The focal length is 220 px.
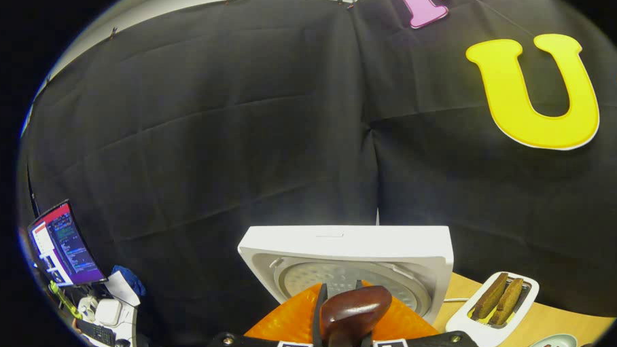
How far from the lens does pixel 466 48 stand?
1.102ft

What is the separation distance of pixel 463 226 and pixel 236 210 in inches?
28.25

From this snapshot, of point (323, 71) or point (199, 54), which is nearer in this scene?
point (199, 54)

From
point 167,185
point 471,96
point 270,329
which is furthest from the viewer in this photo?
point 167,185

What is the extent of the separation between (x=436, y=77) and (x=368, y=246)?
54.4 centimetres

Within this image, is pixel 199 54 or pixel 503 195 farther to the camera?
pixel 199 54

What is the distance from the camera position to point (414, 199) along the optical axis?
0.61 meters

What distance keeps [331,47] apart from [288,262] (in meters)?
0.97

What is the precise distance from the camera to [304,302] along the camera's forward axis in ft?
0.35

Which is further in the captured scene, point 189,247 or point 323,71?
point 323,71

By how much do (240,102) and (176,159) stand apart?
0.32 meters

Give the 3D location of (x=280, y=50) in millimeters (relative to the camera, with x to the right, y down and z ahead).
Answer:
(-135, -584, 771)

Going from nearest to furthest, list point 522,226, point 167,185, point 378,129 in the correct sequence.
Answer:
1. point 522,226
2. point 167,185
3. point 378,129

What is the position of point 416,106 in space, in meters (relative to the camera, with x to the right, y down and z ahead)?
(0.308, -0.232, 0.558)

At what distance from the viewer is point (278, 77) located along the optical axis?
771 mm

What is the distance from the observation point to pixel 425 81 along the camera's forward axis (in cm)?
49.5

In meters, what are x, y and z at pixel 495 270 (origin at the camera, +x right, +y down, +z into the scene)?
(0.446, 0.261, 0.326)

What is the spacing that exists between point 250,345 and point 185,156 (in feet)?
2.43

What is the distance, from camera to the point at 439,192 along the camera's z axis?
0.52 m

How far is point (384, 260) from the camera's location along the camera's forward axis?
138 millimetres

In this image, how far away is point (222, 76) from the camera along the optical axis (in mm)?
698

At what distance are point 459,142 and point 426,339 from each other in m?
0.52

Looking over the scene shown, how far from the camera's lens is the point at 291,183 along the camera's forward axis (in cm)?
79.2
